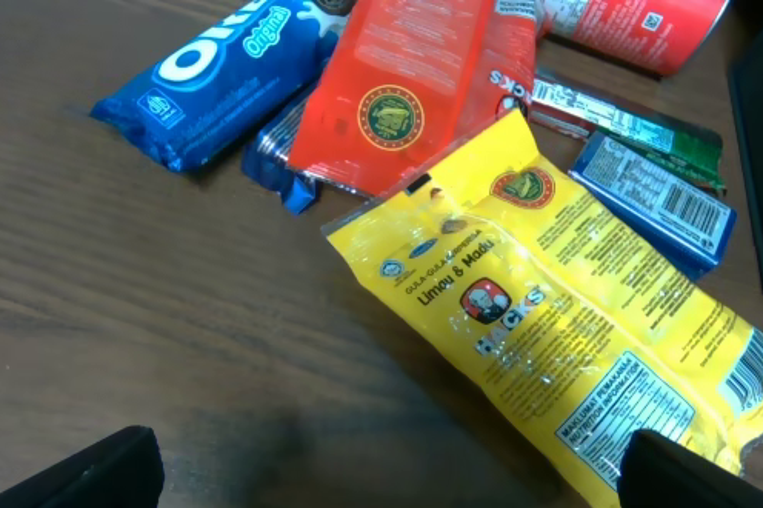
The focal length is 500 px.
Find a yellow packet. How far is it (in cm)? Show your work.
Location: (568, 325)
Opposite edges: (432, 168), (738, 473)
Size in pixels = √((738 − 432)² + (473 − 168)²) = 432 px
Physical size ≈ 15.7 cm
Distance from the camera = focal length × physical size ÷ size in pixels = 500 × 15.7 ÷ 432 = 18.2 cm
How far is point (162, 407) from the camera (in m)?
0.17
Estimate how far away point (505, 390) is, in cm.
17.7
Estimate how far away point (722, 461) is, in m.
0.17
